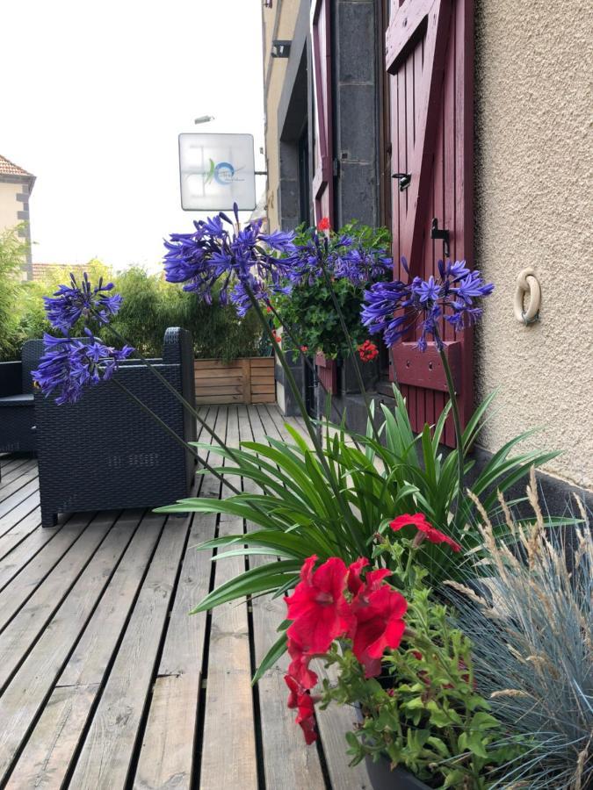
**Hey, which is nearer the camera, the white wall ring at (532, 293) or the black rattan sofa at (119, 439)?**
white wall ring

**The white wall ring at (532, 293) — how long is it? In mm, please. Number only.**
141

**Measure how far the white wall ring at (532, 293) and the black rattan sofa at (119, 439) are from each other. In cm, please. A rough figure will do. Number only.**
173

